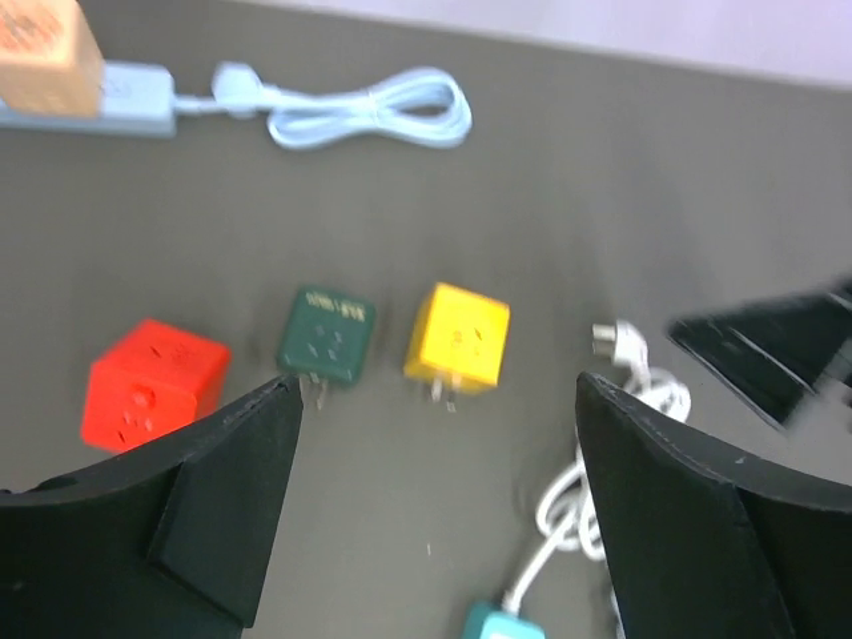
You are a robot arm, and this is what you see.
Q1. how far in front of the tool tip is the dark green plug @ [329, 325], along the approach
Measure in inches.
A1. 5.5 in forward.

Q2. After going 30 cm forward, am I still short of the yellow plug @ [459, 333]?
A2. No

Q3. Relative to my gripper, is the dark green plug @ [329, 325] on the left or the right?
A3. Confirmed: left.

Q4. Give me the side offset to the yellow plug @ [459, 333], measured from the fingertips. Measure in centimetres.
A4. Approximately 1.7 cm right.

